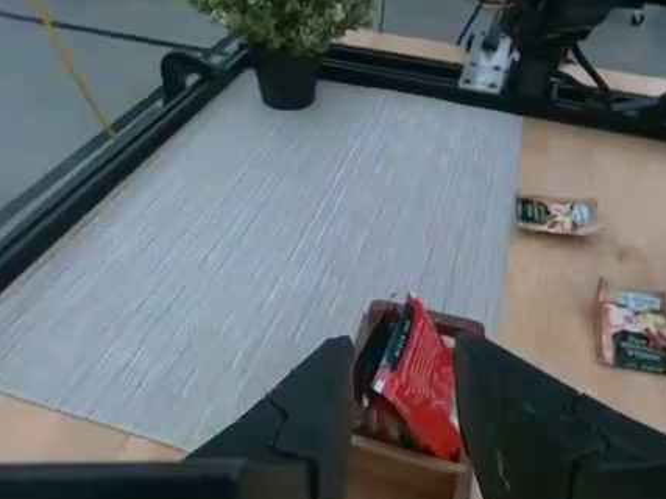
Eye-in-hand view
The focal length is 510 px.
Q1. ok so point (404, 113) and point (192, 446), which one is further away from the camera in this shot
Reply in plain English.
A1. Point (404, 113) is further.

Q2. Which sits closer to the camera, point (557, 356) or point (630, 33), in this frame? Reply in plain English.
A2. Point (557, 356), it seems.

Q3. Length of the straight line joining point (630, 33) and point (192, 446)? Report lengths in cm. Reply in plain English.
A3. Looks like 352.8 centimetres.

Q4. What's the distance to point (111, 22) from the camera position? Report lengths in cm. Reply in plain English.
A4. It's roughly 295.2 centimetres from the lens.

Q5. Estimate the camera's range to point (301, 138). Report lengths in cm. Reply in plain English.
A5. About 55.1 centimetres from the camera.

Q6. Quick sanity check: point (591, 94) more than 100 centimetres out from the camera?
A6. No.

